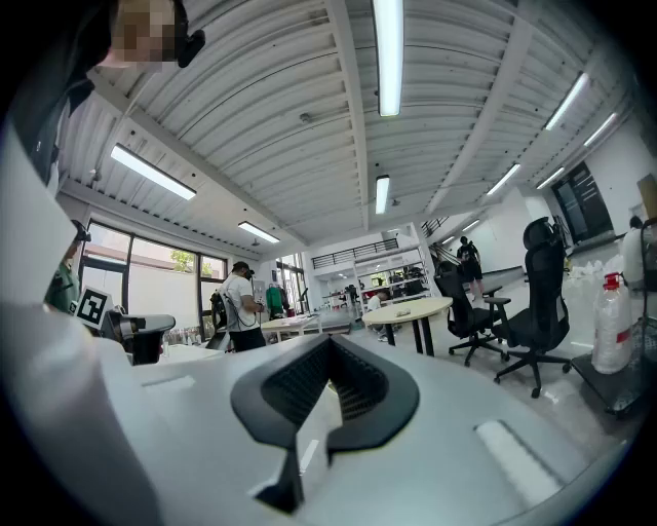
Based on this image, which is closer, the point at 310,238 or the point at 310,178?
the point at 310,178

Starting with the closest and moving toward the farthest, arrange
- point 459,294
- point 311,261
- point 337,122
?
point 459,294 < point 337,122 < point 311,261

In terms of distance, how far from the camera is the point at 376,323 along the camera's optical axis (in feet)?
4.199

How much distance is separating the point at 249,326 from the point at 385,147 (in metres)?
2.812

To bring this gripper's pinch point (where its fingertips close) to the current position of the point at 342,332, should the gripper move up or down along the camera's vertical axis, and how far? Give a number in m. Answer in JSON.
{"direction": "down", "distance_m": 1.826}

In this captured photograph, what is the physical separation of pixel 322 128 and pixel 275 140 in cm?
56.5

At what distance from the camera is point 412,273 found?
3639mm

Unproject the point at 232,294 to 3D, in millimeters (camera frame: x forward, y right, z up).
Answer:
(1369, -1013, -371)

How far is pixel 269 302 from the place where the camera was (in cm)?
494.3

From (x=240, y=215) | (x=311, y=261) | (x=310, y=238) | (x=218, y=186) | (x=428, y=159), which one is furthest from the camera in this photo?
(x=311, y=261)

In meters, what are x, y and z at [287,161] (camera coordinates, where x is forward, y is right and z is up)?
(1.855, -0.615, 1.301)

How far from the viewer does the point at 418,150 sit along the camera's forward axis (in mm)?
1931

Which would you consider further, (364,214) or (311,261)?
(311,261)

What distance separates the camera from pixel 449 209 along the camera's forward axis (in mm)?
3959

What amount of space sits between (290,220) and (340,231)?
5.575ft

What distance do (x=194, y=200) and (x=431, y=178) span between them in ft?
14.581

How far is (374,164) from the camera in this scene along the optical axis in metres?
2.194

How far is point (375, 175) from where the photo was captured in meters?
2.440

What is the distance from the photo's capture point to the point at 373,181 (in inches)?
102.33

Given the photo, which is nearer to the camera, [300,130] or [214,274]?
[300,130]

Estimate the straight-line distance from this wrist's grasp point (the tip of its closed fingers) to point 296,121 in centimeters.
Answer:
199.1

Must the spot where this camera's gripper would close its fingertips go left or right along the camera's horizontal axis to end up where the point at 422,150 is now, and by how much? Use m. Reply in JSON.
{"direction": "right", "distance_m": 1.406}

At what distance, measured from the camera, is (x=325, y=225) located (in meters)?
4.025

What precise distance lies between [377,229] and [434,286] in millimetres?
2217

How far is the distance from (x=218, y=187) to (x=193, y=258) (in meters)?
2.398

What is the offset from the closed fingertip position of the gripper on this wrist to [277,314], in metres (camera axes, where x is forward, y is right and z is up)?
(4.851, -1.905, -1.924)

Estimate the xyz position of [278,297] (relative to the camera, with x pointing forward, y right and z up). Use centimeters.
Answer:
(513.0, -190.5, -139.6)
